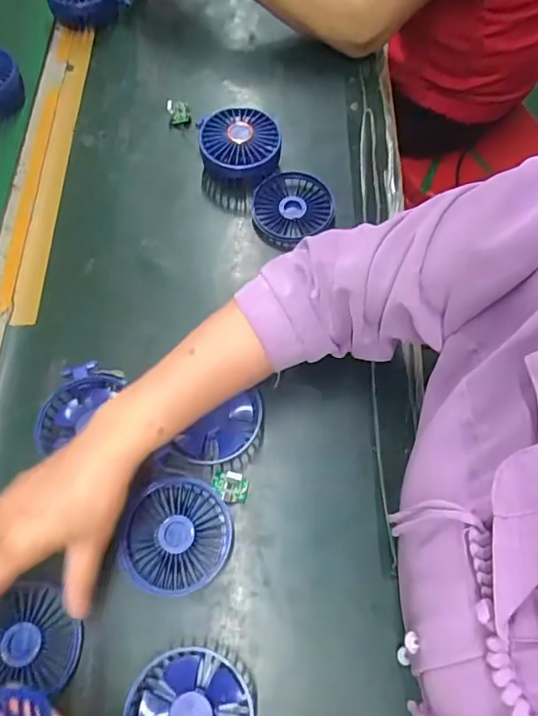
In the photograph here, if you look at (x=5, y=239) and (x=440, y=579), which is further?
(x=5, y=239)

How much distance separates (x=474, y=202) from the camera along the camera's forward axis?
0.304 m

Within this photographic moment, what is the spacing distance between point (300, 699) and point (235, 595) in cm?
8.9

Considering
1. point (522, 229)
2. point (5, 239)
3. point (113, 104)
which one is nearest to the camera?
point (522, 229)

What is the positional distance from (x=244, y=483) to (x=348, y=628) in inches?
5.49

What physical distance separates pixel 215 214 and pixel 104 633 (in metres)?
0.422

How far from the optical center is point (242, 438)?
1.538 feet

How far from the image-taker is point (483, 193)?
12.10 inches

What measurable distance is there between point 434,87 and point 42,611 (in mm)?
811

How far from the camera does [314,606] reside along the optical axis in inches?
16.51

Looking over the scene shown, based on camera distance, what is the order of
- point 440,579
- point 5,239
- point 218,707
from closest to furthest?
point 440,579 → point 218,707 → point 5,239

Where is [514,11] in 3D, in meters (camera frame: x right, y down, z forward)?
(0.307, -0.433, 0.654)

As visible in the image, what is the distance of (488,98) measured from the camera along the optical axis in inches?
31.33

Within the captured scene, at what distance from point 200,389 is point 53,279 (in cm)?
25.3

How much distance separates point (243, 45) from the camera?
2.251ft

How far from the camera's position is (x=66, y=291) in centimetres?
53.3

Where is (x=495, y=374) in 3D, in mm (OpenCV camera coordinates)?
(121, 9, 279)

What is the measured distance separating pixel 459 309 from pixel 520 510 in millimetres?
126

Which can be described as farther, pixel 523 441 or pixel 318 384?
pixel 318 384

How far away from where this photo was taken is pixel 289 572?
428 millimetres

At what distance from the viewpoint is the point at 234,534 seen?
44.1 cm

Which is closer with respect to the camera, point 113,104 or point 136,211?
point 136,211

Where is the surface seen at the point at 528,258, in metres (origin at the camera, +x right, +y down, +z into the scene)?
(0.129, -0.049, 0.260)
